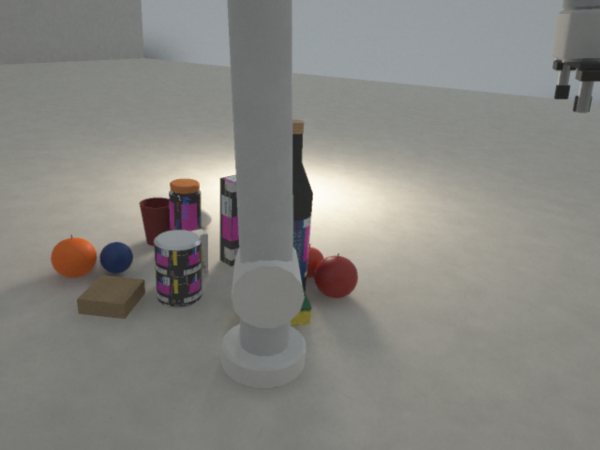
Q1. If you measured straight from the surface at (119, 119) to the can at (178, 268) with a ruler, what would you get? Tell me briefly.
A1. About 1670 mm.

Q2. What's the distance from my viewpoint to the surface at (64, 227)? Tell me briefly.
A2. About 1043 mm from the camera.

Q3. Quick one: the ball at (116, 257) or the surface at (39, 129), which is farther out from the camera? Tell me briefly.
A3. The surface at (39, 129) is farther.

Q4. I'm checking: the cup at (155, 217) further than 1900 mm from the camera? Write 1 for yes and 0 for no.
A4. 0

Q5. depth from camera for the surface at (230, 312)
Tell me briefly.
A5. 777 mm, roughly.

